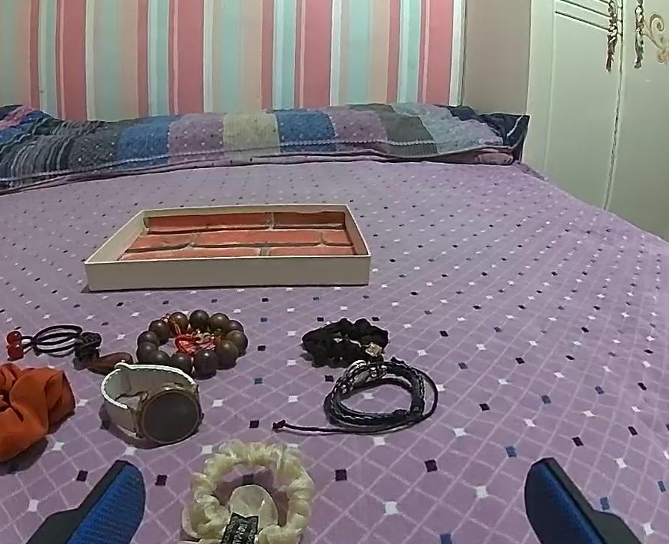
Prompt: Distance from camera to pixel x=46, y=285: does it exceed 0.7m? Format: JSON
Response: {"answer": false}

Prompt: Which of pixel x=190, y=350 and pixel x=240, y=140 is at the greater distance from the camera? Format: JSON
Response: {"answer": "pixel x=240, y=140"}

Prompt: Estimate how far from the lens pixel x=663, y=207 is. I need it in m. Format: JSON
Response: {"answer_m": 1.58}

